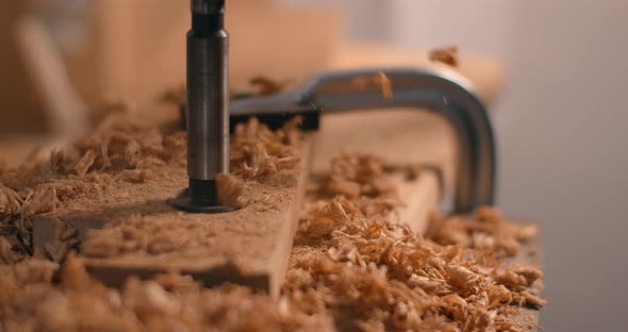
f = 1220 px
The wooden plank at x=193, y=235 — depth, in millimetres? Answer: 531 mm
